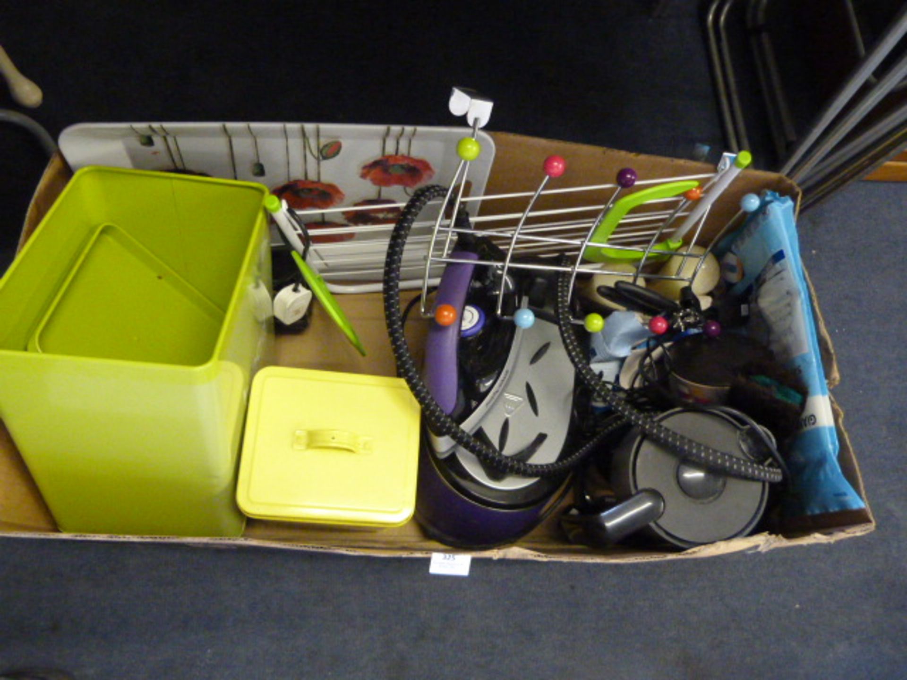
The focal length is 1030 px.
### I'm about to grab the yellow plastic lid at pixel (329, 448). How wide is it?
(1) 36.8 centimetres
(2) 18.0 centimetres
(2)

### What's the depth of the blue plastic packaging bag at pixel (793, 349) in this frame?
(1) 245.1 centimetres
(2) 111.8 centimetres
(2)

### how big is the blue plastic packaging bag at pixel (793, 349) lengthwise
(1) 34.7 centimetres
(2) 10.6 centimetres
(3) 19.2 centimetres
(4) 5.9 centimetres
(1)

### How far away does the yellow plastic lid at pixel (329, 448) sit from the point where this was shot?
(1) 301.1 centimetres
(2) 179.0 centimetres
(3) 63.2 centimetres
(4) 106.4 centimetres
(4)

